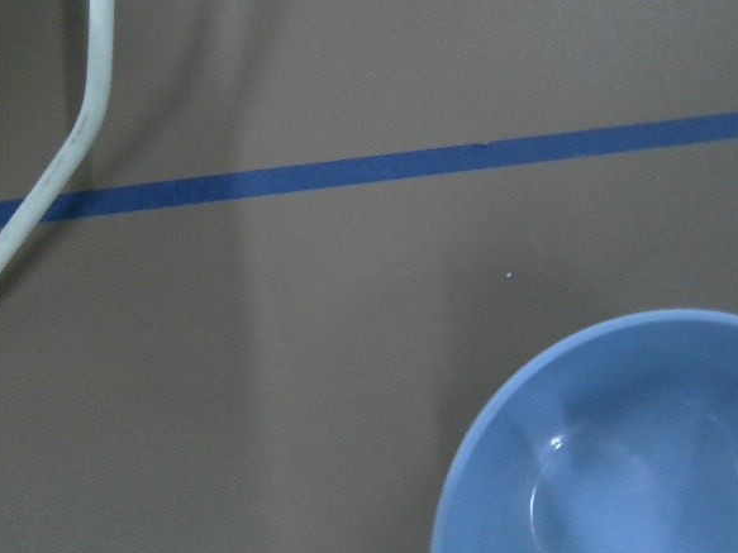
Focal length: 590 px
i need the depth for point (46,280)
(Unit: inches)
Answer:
8.2 inches.
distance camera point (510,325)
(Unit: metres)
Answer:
0.207 metres.
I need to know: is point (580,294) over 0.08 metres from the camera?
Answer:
Yes.
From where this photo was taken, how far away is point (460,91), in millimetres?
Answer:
216 millimetres.
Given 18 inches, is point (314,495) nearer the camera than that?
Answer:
Yes.
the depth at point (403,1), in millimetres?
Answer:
219 millimetres.
